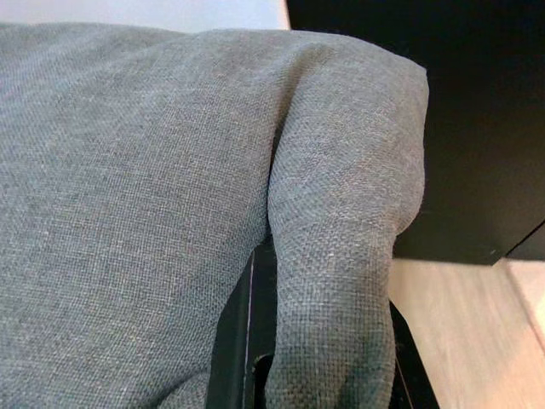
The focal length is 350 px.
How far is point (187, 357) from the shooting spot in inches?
3.18

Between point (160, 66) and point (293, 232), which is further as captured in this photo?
point (160, 66)

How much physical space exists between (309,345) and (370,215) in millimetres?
30

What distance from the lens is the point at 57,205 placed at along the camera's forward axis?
90mm

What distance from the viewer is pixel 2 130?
10.6 cm

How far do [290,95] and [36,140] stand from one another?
0.08m

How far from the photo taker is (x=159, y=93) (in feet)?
0.38

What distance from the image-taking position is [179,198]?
9.4 cm

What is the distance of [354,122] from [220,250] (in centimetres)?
5.2

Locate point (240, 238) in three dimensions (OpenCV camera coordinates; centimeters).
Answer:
(-0.9, 1.1, 9.6)

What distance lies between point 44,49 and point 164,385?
138mm

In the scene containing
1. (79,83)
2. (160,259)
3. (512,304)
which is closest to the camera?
(160,259)

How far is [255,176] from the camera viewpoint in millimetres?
103

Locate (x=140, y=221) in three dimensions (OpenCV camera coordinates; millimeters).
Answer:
(-34, 6, 89)

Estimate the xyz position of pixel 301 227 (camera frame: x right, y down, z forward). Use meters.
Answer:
(0.006, 0.006, 0.075)

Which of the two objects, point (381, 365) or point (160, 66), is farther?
point (160, 66)

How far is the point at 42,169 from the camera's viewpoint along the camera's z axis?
96mm

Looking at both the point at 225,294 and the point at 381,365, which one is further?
the point at 225,294

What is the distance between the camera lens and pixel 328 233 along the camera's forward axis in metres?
0.07

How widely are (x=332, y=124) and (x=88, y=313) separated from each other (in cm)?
7.9

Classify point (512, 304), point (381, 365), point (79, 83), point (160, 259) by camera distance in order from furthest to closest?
point (512, 304)
point (79, 83)
point (160, 259)
point (381, 365)

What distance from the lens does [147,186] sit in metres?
0.09
